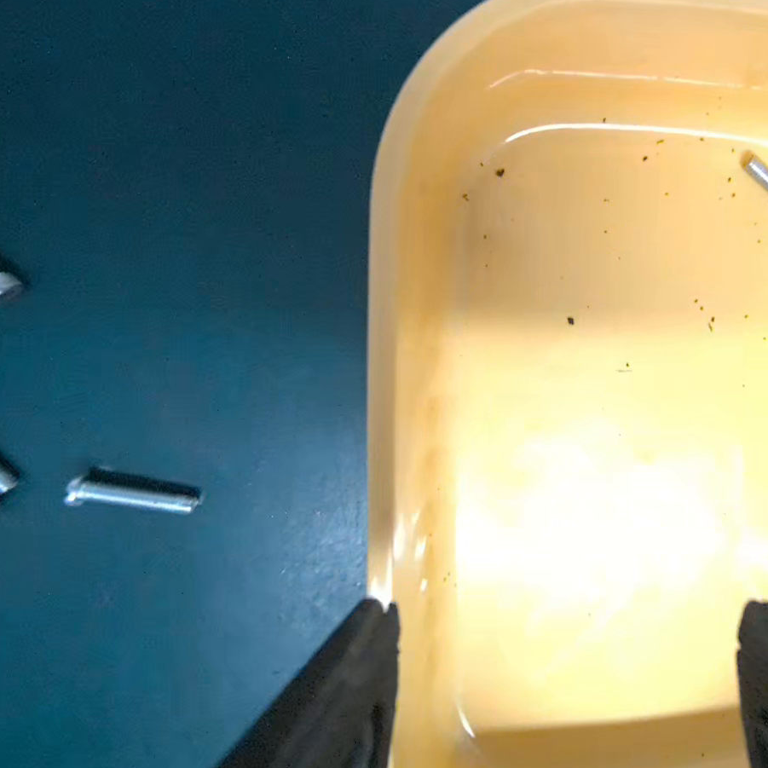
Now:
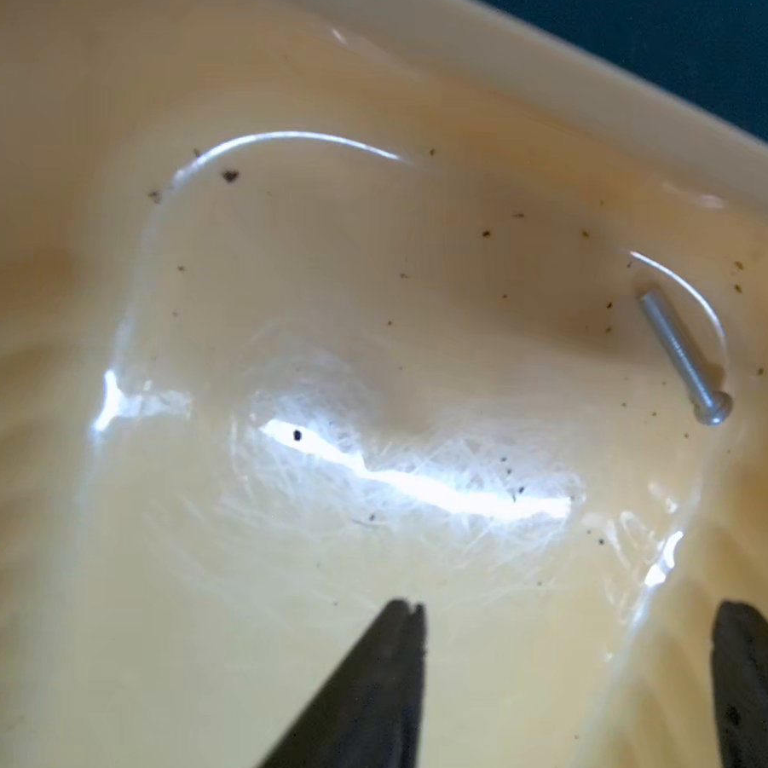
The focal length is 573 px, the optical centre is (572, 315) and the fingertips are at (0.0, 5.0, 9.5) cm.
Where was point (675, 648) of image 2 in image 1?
out of view
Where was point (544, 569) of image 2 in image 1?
[744, 374]
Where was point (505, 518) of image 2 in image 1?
[709, 343]
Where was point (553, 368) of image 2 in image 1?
[708, 231]
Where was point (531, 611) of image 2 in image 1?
[743, 401]
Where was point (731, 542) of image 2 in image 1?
out of view
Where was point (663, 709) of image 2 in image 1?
out of view
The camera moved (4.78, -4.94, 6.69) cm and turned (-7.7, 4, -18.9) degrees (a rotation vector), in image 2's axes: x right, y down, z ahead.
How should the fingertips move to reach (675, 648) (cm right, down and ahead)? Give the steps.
In image 1: out of view, so can't triangulate
Depth ~ 14.3 cm
Right of the camera ~ 2.6 cm
Down from the camera ~ 7.8 cm
From the fingertips = (right, down, depth) - fingertips = (2.6, 7.8, 14.3) - (0.0, 5.0, 9.5) = (2.6, 2.8, 4.8) cm
Is that point where the fingertips would close? no
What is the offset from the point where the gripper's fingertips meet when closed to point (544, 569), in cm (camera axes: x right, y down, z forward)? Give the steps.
In image 1: (744, 374)
Lens distortion: small
Without the rotation = (744, 374) rotated by (7.7, -4, 18.9) degrees = (685, 342)
Disparity in y = 342 - 569 = -227 px
Pixels from centre = 342 - 315 = 27 px
Depth = (focal length * move down - pixels from centre * move ahead) / disparity = (573 * (-4.94) - 27 * 6.69) / (-227) = (-2830.62 - 180.63) / (-227) = -3011.25 / (-227) = 13.3 cm
Right of the camera ~ -0.6 cm
Down from the camera ~ 5.5 cm
From the fingertips = (right, down, depth) - fingertips = (-0.6, 5.5, 13.3) - (0.0, 5.0, 9.5) = (-0.6, 0.5, 3.8) cm
Is that point where the fingertips would close? no
